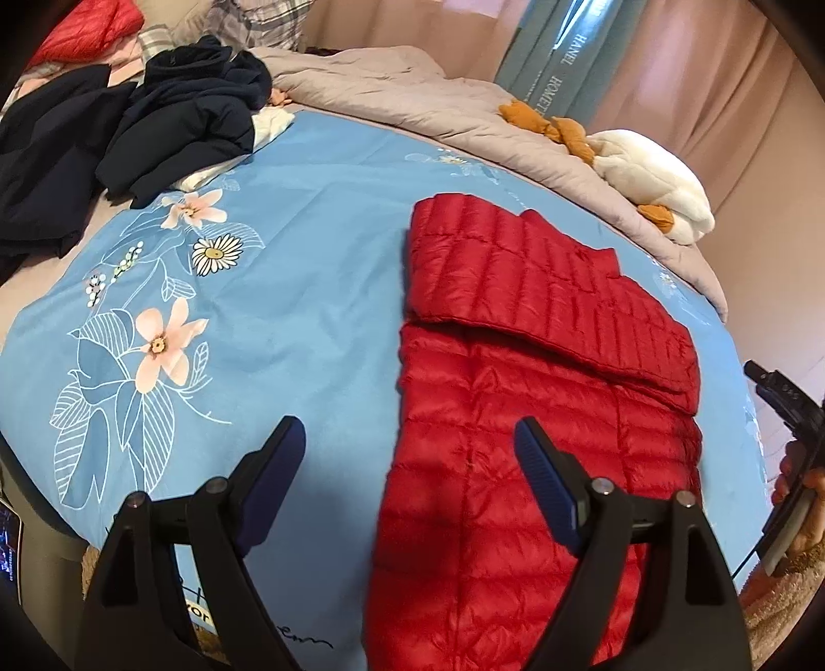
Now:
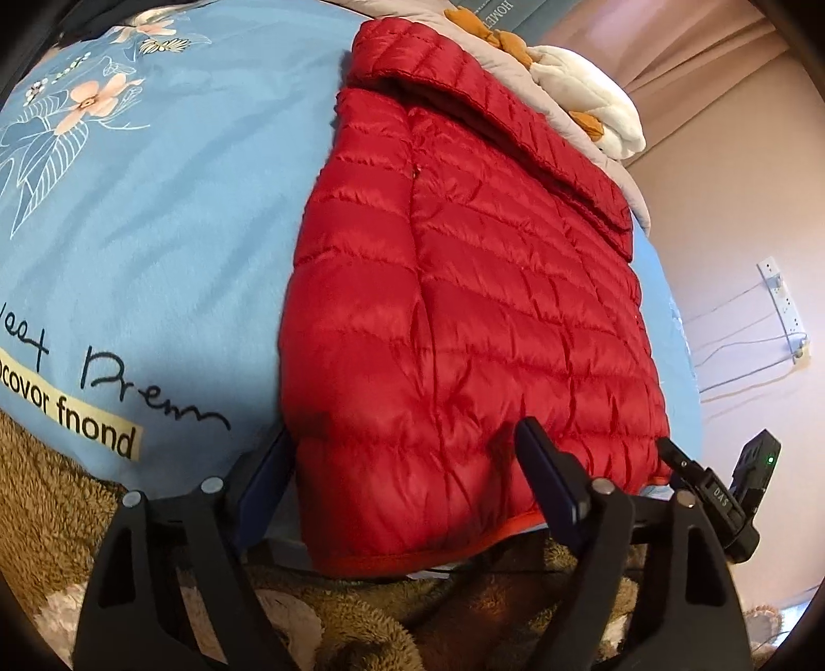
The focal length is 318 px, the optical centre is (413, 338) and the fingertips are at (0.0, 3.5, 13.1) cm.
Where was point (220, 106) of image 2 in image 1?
[287, 383]
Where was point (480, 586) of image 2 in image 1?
out of view
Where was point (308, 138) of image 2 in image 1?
[375, 418]
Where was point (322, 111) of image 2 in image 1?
[386, 368]
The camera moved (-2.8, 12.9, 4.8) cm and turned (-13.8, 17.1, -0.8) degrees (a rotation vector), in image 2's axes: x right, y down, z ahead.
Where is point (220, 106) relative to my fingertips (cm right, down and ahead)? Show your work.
In image 1: (287, 383)
Lens distortion: too large to triangulate
Estimated depth ≈ 13.0 cm
Right of the camera ≈ -12.1 cm
Down from the camera ≈ -14.6 cm
From the fingertips = (right, down, depth) - fingertips = (-12.1, -14.6, 13.0) - (0.0, 3.5, 13.1) = (-12.1, -18.1, -0.1) cm
Would closing now pinch that exact spot? no
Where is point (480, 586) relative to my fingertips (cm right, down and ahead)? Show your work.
In image 1: out of view, so can't triangulate
Estimated depth ≈ 24.8 cm
Right of the camera ≈ 6.9 cm
Down from the camera ≈ 25.6 cm
From the fingertips = (right, down, depth) - fingertips = (6.9, 25.6, 24.8) - (0.0, 3.5, 13.1) = (6.9, 22.1, 11.7) cm
Would closing now pinch that exact spot? no
